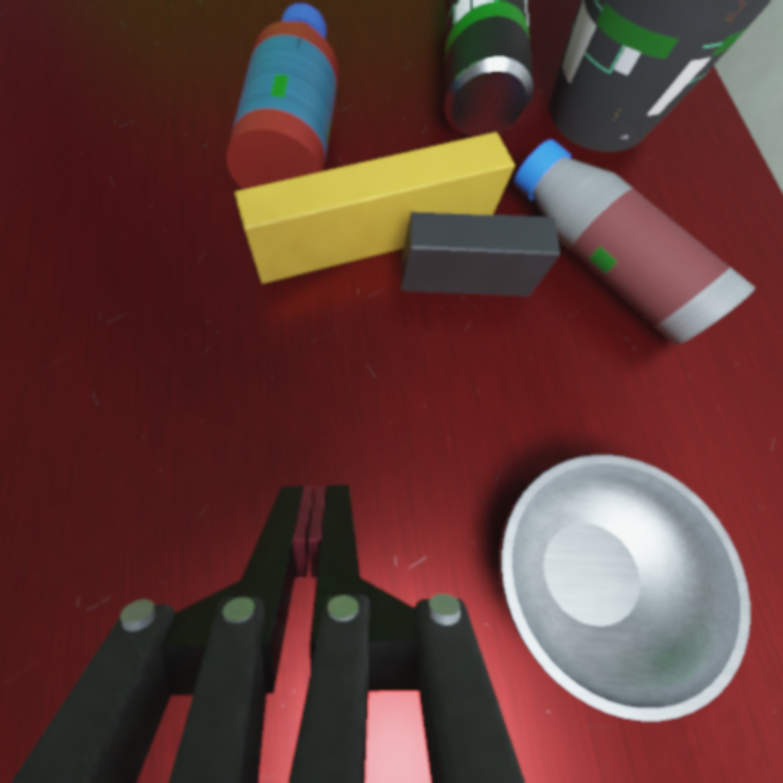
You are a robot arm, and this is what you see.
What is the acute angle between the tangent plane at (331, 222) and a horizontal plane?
90 degrees.
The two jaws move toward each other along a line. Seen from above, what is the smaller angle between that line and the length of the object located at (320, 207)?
16 degrees.
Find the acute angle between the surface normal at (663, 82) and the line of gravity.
83 degrees.
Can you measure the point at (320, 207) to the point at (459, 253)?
74 mm.
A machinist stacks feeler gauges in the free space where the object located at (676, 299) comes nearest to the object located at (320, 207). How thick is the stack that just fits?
19 mm.
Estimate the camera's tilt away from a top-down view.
20 degrees.
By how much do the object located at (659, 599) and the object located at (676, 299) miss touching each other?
78 mm.
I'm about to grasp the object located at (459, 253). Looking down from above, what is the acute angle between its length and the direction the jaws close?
4 degrees.
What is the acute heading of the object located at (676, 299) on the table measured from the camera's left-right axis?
50 degrees.
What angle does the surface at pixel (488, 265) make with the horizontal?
90 degrees.
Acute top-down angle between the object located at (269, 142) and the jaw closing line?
83 degrees.
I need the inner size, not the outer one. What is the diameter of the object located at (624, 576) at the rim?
96 mm.
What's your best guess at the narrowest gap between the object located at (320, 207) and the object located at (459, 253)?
6 mm.
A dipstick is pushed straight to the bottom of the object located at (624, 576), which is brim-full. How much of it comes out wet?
26 mm.
